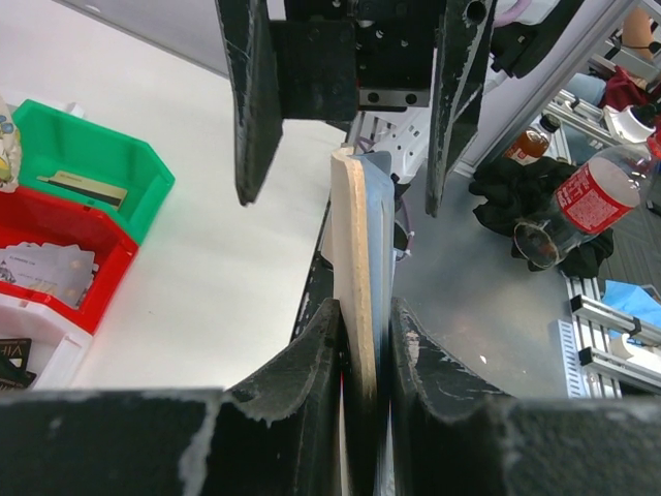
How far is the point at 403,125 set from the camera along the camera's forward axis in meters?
0.580

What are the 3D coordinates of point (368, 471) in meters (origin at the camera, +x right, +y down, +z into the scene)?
(0.009, 0.052, 0.102)

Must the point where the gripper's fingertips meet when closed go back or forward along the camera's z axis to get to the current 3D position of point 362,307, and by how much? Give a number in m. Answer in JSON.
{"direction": "back", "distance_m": 0.045}

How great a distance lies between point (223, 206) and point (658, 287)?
9.241 ft

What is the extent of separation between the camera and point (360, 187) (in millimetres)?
95

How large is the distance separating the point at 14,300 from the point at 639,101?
1659 mm

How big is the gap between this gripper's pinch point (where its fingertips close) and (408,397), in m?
0.076

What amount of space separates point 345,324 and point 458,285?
2.210 feet

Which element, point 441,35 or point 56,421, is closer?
point 56,421

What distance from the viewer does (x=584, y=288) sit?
86.8 centimetres

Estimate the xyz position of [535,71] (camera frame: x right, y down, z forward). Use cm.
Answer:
(37.4, -32.1, 77.9)

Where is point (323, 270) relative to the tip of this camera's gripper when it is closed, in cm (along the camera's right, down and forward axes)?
(-2.1, 1.4, 52.4)

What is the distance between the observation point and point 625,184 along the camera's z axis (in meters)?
0.660

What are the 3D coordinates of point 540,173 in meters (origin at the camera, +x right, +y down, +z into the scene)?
(0.444, -0.158, 0.904)

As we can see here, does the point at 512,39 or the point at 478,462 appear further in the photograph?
the point at 512,39

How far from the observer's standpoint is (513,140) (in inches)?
34.69

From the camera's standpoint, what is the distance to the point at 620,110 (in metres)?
1.384

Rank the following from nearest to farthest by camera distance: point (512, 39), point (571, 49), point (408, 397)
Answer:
point (408, 397) → point (512, 39) → point (571, 49)

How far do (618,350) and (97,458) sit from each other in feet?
3.140

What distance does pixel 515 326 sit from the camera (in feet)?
2.454

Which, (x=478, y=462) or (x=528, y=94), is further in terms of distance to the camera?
(x=528, y=94)

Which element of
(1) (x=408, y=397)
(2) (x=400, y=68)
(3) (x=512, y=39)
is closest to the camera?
(1) (x=408, y=397)

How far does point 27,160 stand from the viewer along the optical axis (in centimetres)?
59.9

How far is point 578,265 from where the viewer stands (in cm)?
85.6

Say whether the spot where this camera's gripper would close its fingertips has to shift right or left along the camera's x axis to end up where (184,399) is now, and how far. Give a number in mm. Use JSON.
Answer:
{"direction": "left", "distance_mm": 23}

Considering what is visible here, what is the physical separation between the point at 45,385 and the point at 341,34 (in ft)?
1.396
